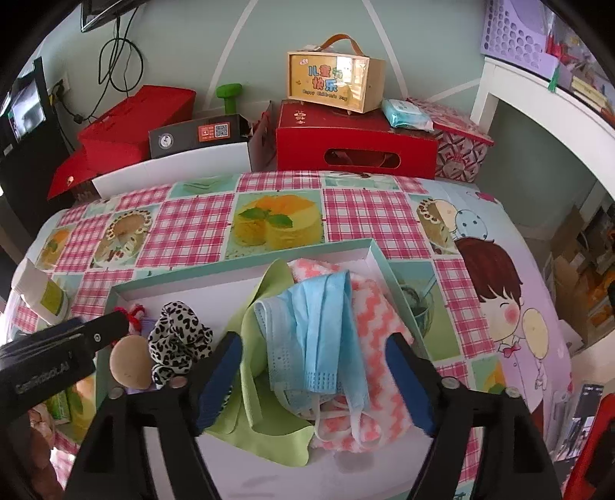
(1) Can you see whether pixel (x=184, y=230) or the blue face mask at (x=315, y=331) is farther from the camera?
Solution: pixel (x=184, y=230)
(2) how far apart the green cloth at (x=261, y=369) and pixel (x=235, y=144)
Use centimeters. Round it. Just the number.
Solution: 36
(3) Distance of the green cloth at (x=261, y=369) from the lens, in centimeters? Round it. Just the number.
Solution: 15
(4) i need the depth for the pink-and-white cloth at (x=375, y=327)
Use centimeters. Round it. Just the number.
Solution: 16
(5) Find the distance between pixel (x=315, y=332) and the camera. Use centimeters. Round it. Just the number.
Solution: 14
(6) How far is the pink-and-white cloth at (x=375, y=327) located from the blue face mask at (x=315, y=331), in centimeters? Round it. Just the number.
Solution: 4
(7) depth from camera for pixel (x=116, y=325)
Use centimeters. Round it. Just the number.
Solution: 11
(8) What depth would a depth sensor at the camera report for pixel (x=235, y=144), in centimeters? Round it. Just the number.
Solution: 35
